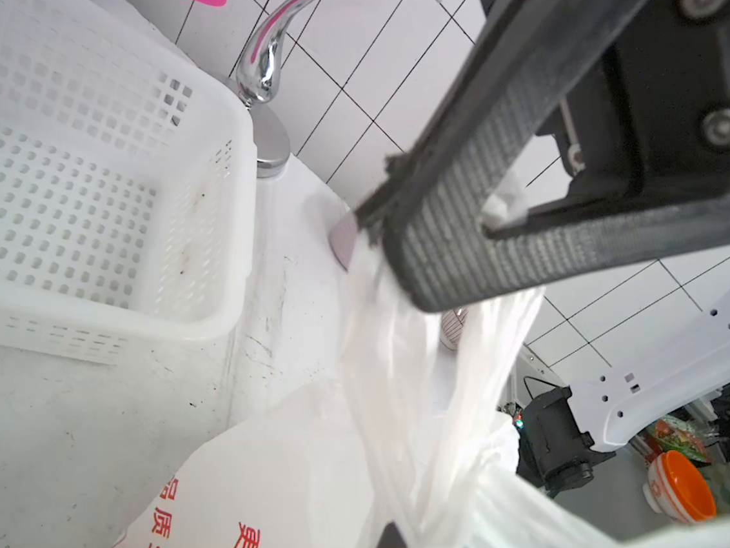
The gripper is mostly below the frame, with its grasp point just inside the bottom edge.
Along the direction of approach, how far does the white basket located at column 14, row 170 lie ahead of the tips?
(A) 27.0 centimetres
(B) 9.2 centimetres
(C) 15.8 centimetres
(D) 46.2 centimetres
(A) 27.0 centimetres
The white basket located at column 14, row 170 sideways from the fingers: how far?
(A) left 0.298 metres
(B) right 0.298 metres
(A) left 0.298 metres
